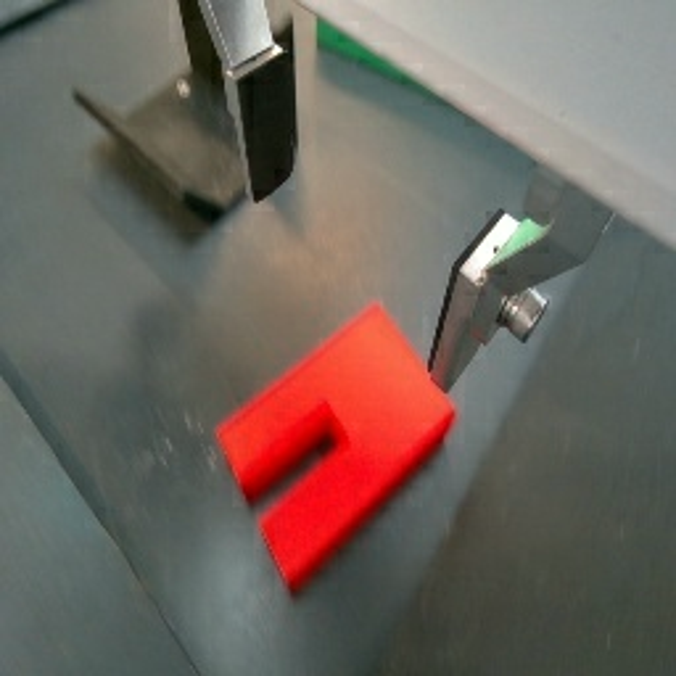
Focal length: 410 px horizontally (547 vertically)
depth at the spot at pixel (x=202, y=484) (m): 0.211
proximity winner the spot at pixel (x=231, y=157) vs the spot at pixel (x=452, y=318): spot at pixel (x=452, y=318)
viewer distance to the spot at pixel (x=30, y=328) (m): 0.249
